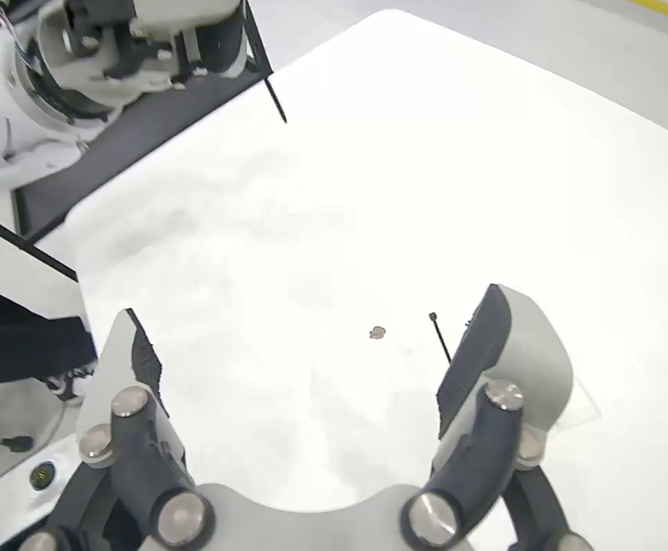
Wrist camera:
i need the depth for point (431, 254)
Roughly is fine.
12 inches.
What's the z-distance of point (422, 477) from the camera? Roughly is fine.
9 inches.
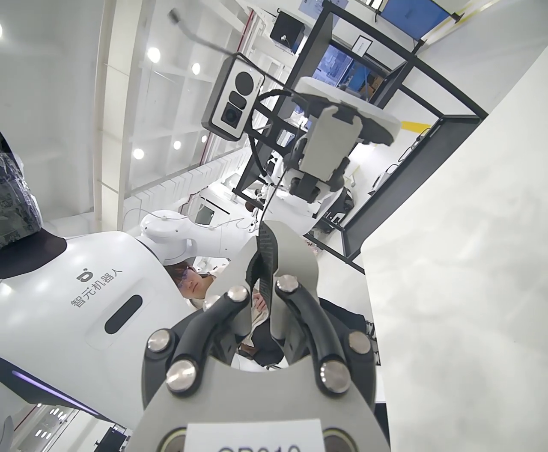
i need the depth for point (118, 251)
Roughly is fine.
14 inches.
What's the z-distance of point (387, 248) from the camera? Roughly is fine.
18 inches.
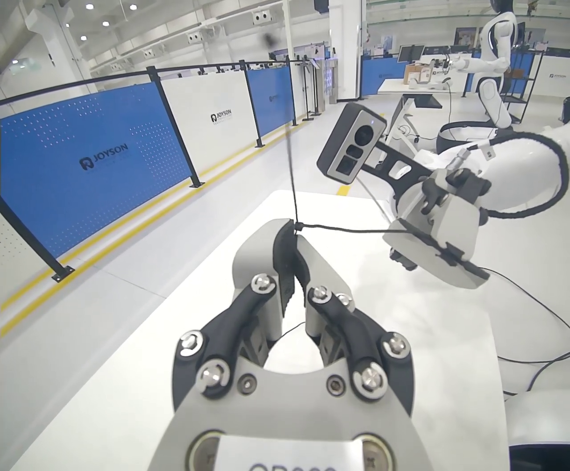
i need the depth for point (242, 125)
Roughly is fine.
114 inches.
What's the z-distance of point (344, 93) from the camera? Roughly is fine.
178 inches.
